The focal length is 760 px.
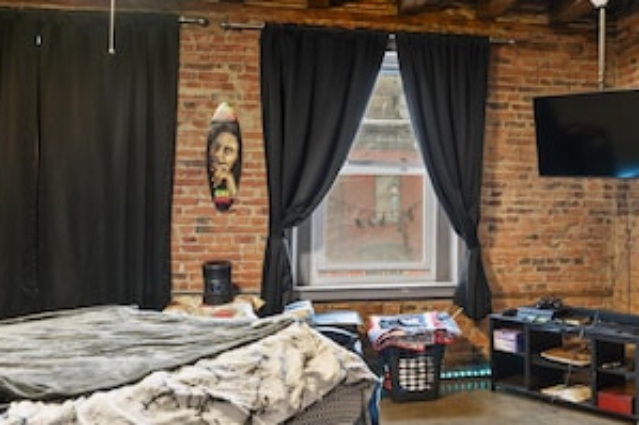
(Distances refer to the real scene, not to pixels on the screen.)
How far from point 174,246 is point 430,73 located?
201 centimetres

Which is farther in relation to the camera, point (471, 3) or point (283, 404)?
point (471, 3)

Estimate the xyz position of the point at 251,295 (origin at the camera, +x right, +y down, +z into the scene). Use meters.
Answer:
(-0.42, 0.54, 5.07)

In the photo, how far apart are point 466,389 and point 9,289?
2.85 meters

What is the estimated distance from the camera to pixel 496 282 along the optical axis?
205 inches

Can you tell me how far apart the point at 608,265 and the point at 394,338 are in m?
1.73

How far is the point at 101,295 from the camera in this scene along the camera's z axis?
493 cm

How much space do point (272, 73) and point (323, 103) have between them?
0.37m

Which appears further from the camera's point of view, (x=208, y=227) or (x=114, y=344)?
(x=208, y=227)

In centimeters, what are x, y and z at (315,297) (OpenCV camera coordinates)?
(-1, 57, 519)

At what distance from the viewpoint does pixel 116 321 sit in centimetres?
335

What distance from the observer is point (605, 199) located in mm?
5201

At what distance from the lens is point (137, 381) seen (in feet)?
7.97

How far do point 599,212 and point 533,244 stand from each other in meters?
0.54

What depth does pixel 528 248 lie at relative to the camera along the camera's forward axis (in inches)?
205

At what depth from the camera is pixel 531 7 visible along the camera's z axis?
5.21 meters

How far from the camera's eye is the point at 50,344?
2.92m

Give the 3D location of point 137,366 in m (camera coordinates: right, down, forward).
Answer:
(-0.56, 0.49, 2.55)

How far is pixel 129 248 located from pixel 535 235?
105 inches

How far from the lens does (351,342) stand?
13.4 feet
